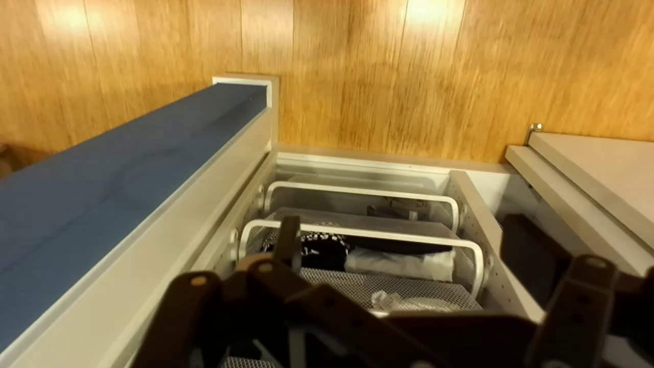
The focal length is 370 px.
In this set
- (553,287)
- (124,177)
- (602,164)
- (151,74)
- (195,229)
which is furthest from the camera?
(151,74)

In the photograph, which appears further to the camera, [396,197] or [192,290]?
[396,197]

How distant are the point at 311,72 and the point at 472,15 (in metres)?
0.418

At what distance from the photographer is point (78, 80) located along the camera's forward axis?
1086mm

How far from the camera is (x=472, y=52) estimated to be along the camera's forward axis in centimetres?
93.5

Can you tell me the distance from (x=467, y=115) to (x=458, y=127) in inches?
1.43

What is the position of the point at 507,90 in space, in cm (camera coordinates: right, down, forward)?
(45.8, -24.9, 96.6)

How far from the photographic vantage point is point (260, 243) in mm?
689

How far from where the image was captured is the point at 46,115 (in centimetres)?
114.5

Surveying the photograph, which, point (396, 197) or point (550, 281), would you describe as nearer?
point (550, 281)

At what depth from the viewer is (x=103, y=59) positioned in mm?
1050

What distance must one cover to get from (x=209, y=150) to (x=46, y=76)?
84.9 centimetres

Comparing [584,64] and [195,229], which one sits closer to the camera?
[195,229]

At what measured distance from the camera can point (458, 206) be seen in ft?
2.863

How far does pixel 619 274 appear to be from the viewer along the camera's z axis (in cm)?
11.2

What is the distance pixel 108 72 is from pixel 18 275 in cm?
98.1

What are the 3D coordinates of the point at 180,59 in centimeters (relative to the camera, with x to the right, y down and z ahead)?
(-40.7, -35.0, 102.6)

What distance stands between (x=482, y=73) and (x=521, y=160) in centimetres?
24.3

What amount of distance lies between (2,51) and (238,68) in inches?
27.12

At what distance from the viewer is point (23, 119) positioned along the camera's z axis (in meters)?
1.158

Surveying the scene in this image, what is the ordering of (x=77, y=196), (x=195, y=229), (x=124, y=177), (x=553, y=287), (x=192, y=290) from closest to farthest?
1. (x=192, y=290)
2. (x=553, y=287)
3. (x=77, y=196)
4. (x=124, y=177)
5. (x=195, y=229)

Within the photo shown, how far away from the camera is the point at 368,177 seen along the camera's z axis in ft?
3.329

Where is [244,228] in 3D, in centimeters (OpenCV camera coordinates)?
(-15.2, 7.4, 67.2)
